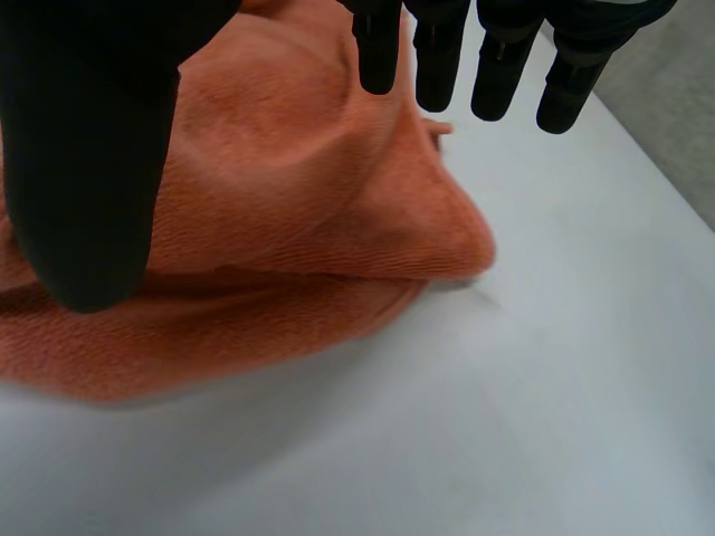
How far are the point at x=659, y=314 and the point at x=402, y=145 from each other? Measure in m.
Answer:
0.283 m.
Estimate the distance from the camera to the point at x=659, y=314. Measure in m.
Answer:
0.382 m.
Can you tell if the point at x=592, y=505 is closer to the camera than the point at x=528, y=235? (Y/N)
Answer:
Y.
